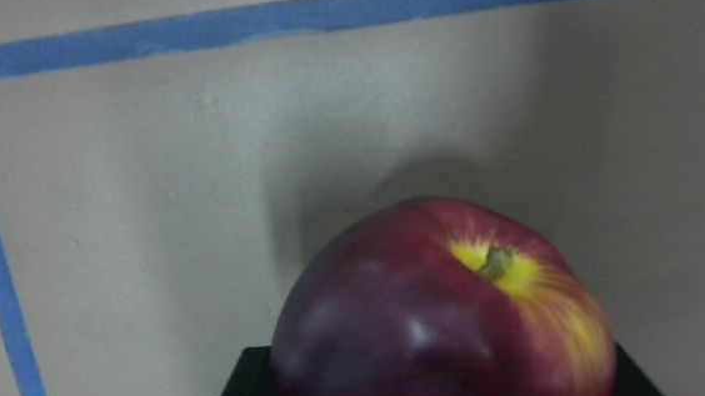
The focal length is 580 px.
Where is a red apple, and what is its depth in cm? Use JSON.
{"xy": [438, 330], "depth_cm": 13.4}
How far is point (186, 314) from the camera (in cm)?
18.4
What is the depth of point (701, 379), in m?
0.172
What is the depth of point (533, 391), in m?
0.131
